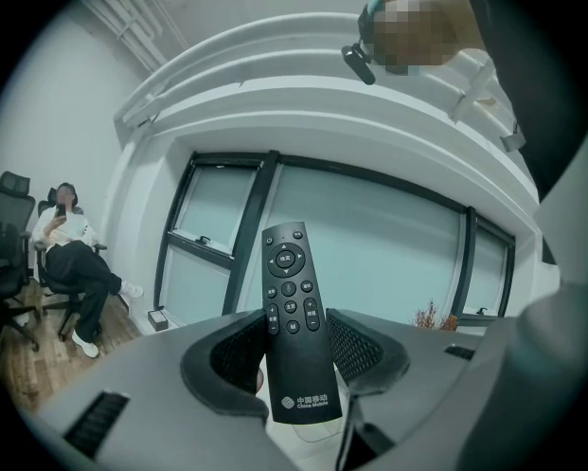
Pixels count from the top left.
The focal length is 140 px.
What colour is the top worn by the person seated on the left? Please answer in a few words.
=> It is white.
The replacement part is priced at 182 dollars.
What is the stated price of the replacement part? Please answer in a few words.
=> 182 dollars
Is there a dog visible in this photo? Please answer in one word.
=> No
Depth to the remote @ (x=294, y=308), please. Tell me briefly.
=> The depth is 0.100 m.
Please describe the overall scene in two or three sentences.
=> A wide-angle view of a room shows a gripper holding a dark remote control upright in front of dark-framed windows. On the left, a seated person with one leg crossed holds a phone beside another office chair on a wooden floor. Part of another person is visible at the upper right, and white pipes run along the ceiling.
